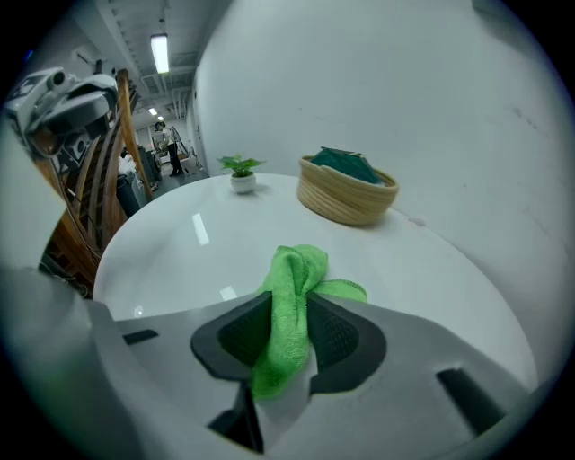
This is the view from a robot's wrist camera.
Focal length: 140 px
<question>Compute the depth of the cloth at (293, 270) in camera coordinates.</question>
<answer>About 11.5 cm</answer>
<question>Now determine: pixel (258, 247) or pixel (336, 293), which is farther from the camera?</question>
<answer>Pixel (258, 247)</answer>
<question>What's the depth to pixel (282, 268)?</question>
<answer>About 11.2 cm</answer>
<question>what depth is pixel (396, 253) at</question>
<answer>About 18.2 cm</answer>
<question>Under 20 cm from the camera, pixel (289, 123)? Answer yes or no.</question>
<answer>No</answer>
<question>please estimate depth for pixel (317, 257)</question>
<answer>About 13.6 cm</answer>
